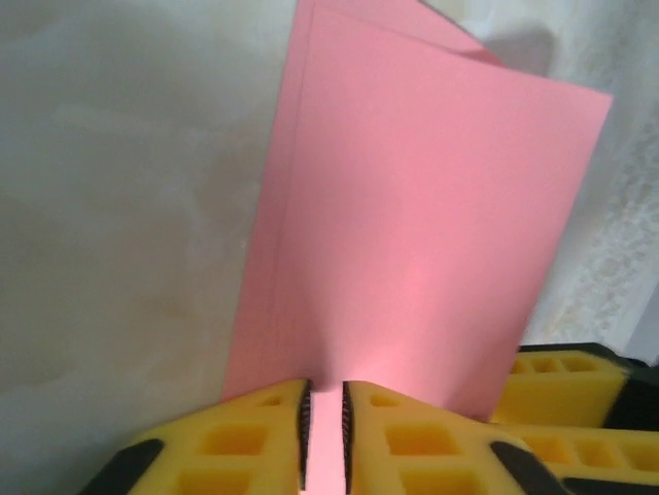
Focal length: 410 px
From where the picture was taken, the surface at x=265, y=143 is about 6.4 cm away.
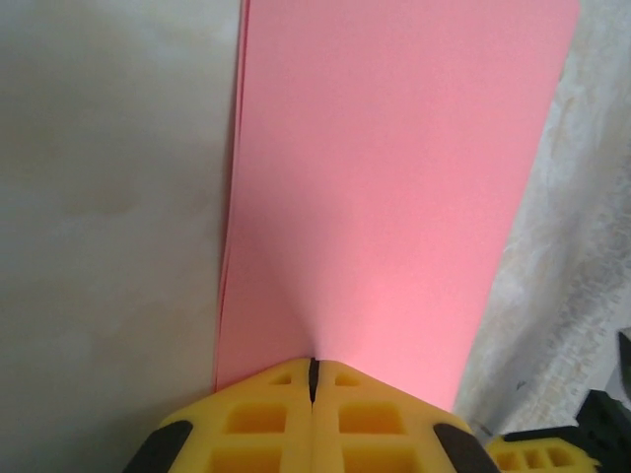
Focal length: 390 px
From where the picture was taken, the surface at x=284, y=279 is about 7.8 cm away.
